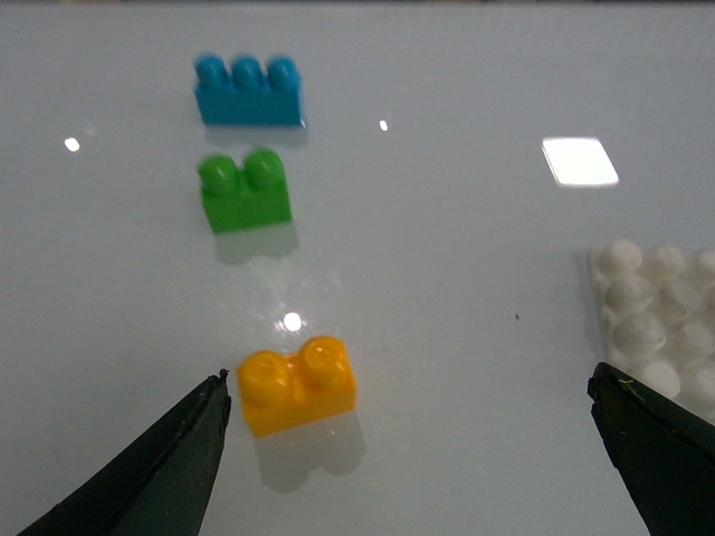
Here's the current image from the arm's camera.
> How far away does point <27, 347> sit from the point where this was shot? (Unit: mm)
The depth is 297 mm.
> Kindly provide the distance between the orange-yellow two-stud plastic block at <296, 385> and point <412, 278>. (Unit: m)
Somewhere around 0.14 m.
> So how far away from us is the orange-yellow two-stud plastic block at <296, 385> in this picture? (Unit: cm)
Its depth is about 24 cm.
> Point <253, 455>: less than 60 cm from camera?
yes
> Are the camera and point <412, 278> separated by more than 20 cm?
yes
